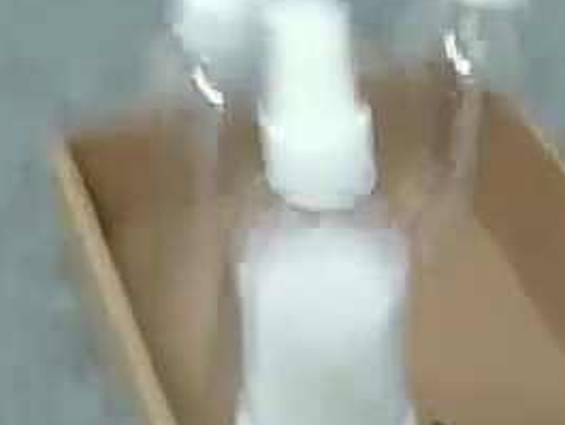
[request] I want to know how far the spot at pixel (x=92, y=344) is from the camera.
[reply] 10.9 in
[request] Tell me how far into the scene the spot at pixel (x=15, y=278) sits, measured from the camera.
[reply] 11.3 in
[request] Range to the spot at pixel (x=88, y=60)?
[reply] 14.3 in
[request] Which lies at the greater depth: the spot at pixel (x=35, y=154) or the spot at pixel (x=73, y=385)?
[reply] the spot at pixel (x=35, y=154)
